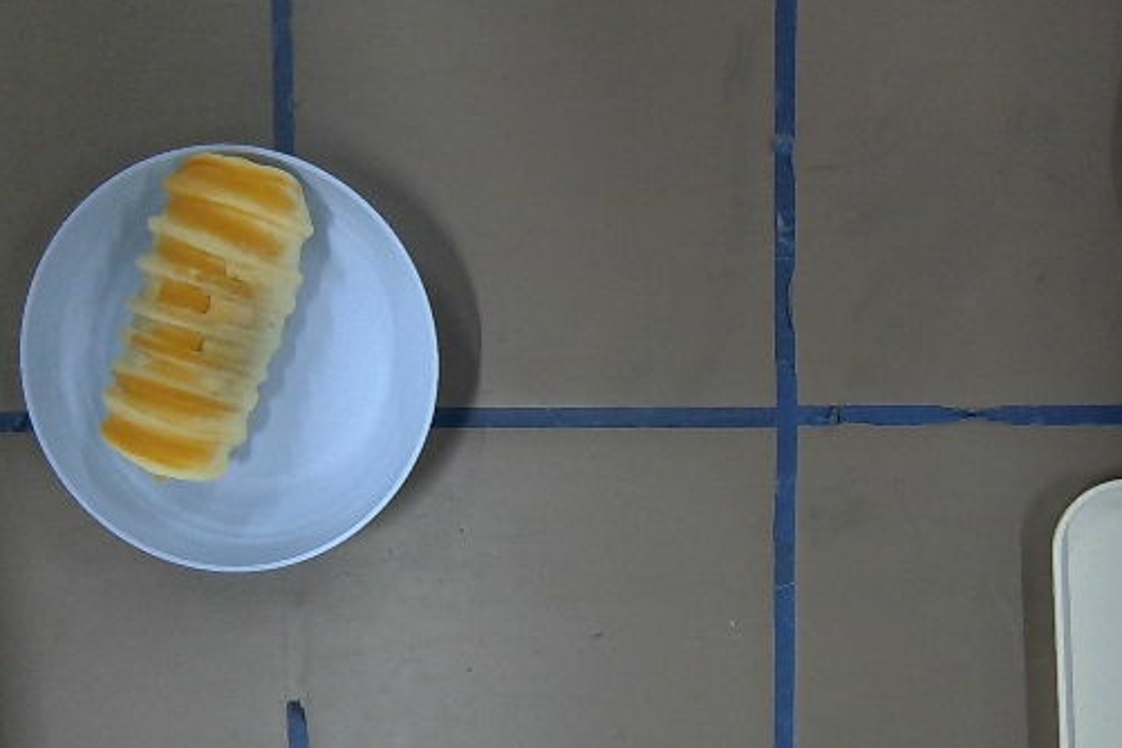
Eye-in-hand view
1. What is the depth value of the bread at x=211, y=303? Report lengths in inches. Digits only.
18.5
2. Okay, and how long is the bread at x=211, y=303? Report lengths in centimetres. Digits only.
14.9
